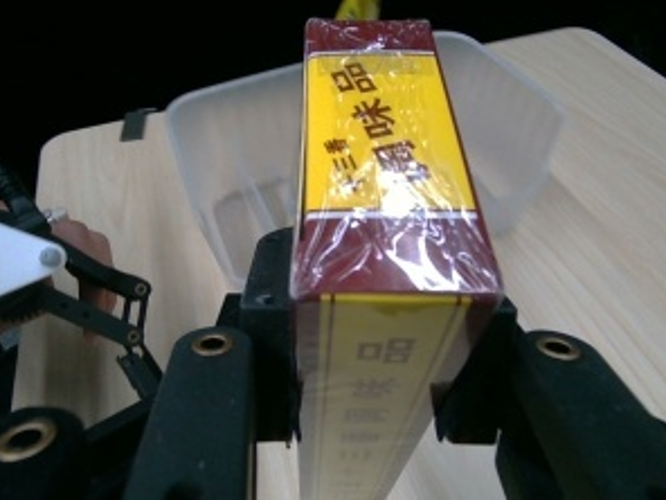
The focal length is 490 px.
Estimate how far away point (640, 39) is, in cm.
124.2
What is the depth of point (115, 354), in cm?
31.0
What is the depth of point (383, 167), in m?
0.07
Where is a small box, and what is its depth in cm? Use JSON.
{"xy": [397, 273], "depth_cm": 5.7}
